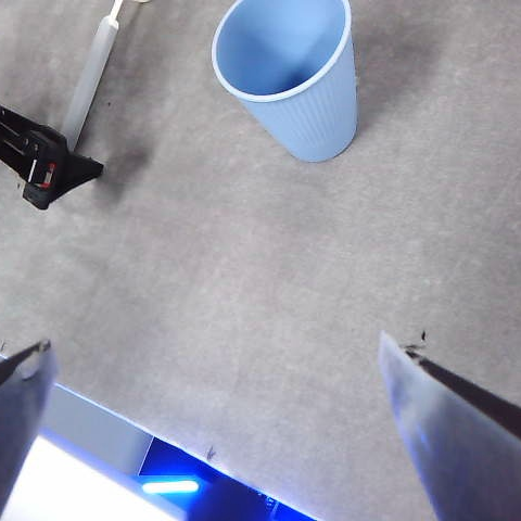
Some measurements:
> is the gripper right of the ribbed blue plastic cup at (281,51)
no
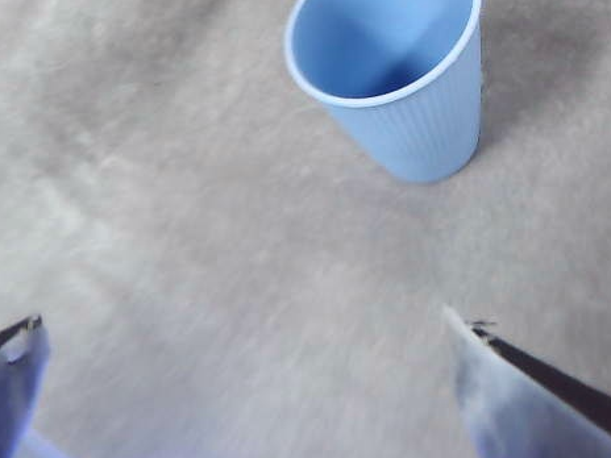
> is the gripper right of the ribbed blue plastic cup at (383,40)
no
